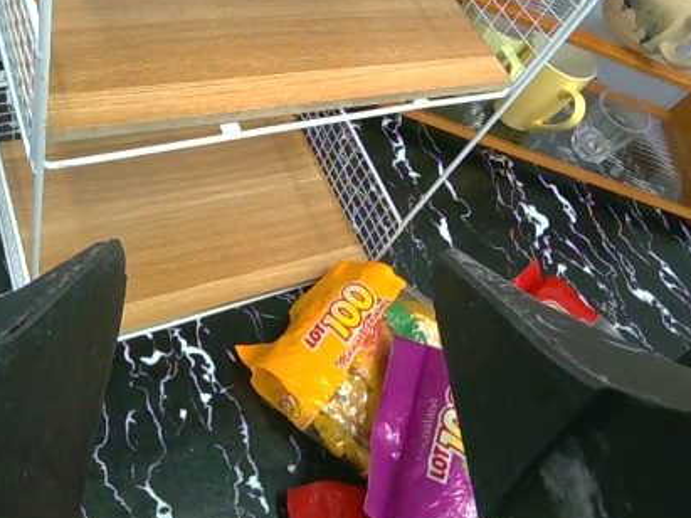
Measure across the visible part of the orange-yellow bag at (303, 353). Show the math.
True span ~ 10.1 cm
Opposite edges: (255, 344), (384, 370)
Span in pixels = sqrt((384 - 255)**2 + (370 - 344)**2) = 132 px
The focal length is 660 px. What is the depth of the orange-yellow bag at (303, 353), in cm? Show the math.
Distance = focal length * true span / span in pixels = 660 * 10.1 / 132 = 50.5 cm
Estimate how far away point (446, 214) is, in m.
0.682
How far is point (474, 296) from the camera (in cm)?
11.9
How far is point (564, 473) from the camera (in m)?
0.082
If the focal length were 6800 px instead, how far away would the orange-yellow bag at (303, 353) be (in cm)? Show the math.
Distance = focal length * true span / span in pixels = 6800 * 10.1 / 132 = 520.3 cm
